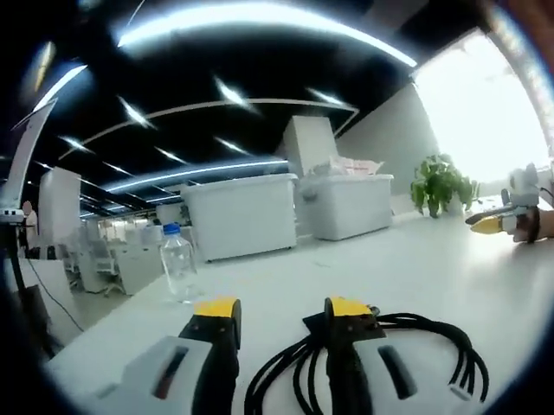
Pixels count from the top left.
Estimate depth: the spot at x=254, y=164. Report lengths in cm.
The camera is 473.8 cm from the spot at x=254, y=164.

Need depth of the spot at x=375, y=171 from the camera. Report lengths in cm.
Looks like 81.7 cm.

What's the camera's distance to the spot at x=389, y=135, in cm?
The depth is 251.0 cm.

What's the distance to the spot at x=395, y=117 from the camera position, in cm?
The spot at x=395, y=117 sits about 230.0 cm away.

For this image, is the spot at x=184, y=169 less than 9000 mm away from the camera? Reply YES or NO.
YES.

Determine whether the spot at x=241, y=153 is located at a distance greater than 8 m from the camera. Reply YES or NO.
NO.

